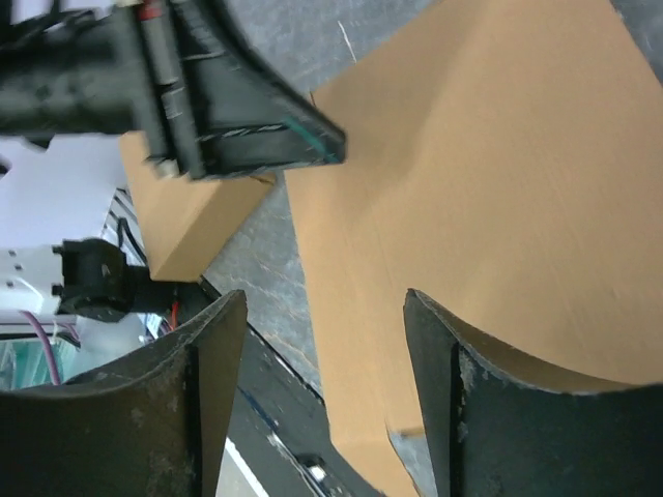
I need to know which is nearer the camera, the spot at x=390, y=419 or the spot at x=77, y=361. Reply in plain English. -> Comparing the spot at x=390, y=419 with the spot at x=77, y=361, the nearer to the camera is the spot at x=390, y=419.
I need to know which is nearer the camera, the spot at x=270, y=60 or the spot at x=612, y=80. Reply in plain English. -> Comparing the spot at x=270, y=60 with the spot at x=612, y=80, the nearer to the camera is the spot at x=612, y=80.
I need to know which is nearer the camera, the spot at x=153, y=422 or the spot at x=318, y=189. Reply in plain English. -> Comparing the spot at x=153, y=422 with the spot at x=318, y=189, the nearer to the camera is the spot at x=153, y=422.
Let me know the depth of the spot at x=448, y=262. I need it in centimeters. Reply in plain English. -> From where the picture was taken, the spot at x=448, y=262 is about 23.4 centimetres away.
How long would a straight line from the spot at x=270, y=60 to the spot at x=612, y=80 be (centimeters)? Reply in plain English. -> Between the spot at x=270, y=60 and the spot at x=612, y=80, the distance is 38.9 centimetres.
